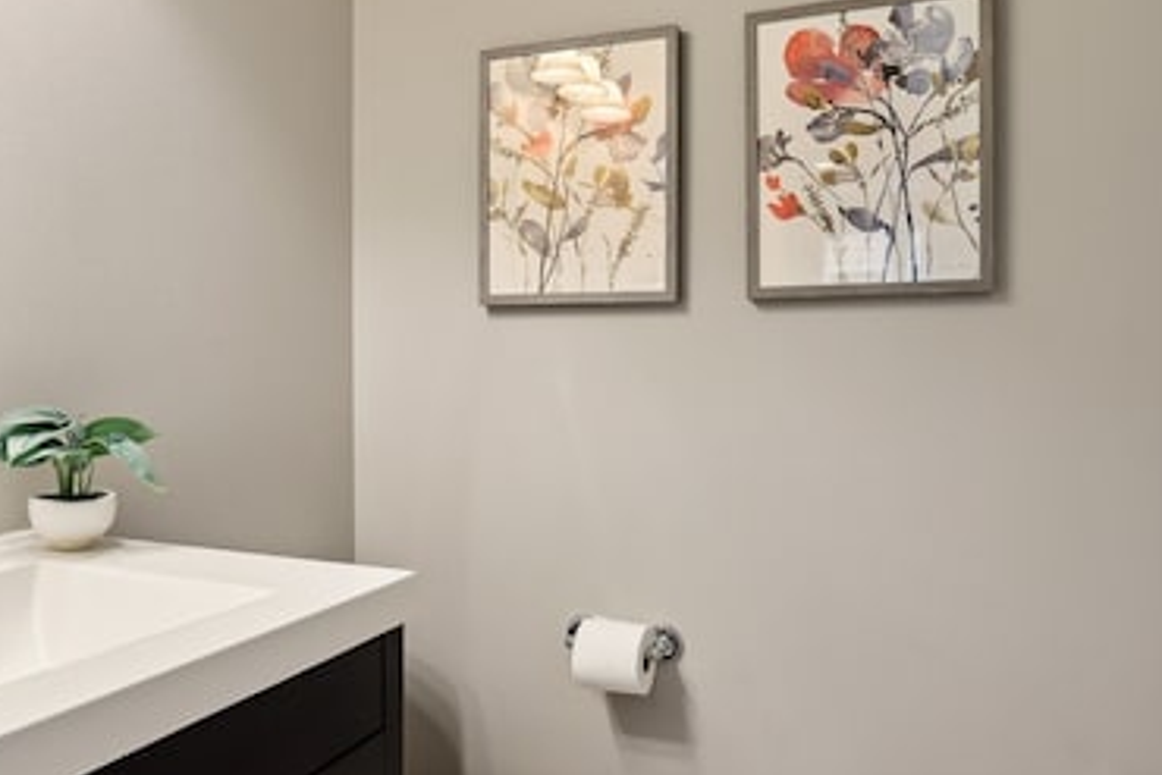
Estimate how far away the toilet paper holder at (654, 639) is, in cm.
180.1
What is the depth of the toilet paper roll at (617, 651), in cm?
175.3
